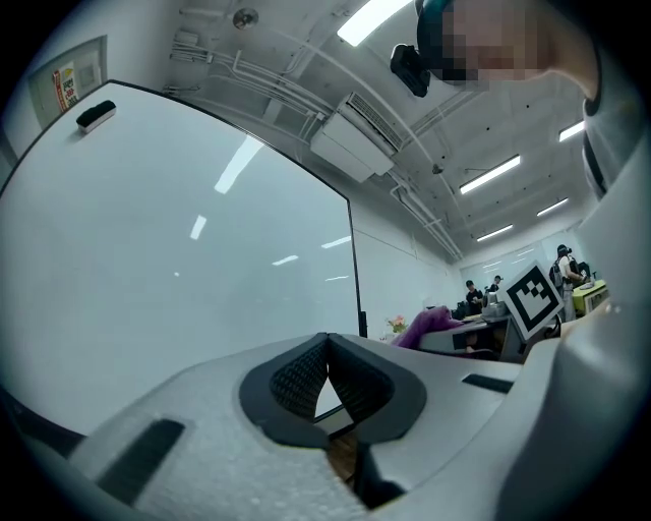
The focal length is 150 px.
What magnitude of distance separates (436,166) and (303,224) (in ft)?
7.398

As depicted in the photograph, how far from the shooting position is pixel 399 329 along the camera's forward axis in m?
1.059

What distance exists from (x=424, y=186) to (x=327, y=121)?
2705mm

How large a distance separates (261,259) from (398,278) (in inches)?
85.34

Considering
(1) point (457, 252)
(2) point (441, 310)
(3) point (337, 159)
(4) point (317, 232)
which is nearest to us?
(2) point (441, 310)

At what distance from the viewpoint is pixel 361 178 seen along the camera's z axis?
191.2 cm

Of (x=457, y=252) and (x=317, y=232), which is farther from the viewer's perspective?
(x=457, y=252)

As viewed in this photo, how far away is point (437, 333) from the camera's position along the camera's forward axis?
0.478ft

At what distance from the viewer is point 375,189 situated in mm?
2599

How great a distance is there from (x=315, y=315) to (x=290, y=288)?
0.113 m

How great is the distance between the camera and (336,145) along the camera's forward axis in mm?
1482

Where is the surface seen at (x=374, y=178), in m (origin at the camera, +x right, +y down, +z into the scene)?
(0.881, -1.336, 2.350)

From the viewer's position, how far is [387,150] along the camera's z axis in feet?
5.086

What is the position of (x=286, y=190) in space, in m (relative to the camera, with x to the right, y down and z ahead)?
(-0.122, -0.226, 0.488)

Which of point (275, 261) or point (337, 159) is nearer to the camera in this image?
point (275, 261)

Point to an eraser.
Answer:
(97,115)

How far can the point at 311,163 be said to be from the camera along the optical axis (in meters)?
1.748

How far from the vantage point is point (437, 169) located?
63.32 inches
